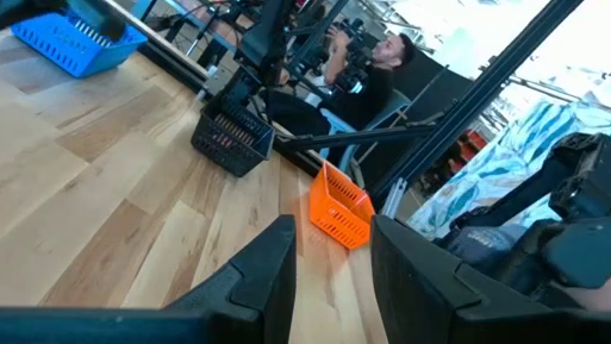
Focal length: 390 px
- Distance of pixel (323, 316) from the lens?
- about 433 mm
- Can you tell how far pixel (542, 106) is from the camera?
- about 1225 mm
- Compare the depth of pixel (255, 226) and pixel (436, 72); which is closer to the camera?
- pixel (255, 226)
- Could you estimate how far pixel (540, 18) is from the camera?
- about 649 mm
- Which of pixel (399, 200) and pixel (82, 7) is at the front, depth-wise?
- pixel (82, 7)
